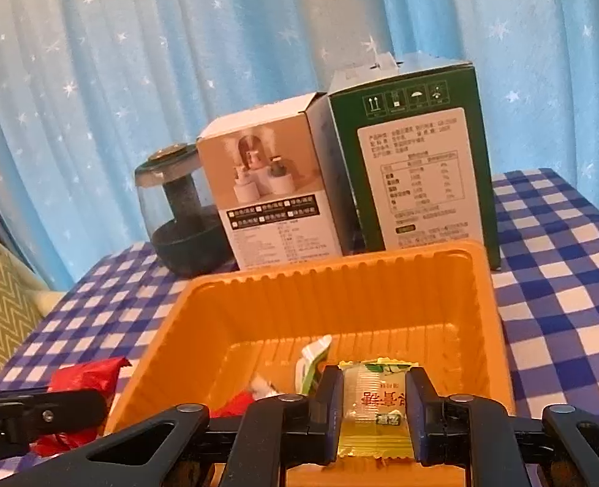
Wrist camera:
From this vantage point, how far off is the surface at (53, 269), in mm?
The camera is 1340 mm from the surface at (53, 269).
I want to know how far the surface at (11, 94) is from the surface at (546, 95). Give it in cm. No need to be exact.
Somewhere around 128 cm.
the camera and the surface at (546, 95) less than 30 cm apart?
Nope.
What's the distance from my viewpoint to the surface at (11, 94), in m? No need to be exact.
Maybe 1.05 m.
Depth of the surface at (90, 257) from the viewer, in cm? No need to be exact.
Its depth is about 125 cm.
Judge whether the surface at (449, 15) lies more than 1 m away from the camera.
Nope.
